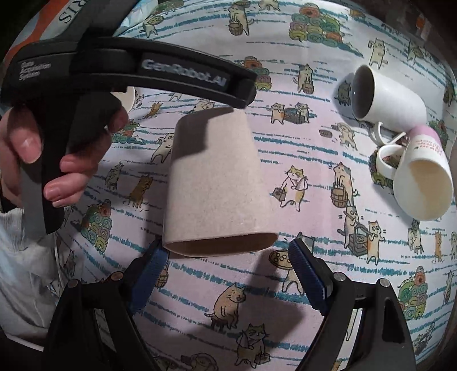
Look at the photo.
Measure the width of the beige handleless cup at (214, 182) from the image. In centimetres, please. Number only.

6.0

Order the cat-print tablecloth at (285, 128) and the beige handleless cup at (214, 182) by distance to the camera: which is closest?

beige handleless cup

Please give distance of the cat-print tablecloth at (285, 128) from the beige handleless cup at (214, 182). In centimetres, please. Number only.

13.6

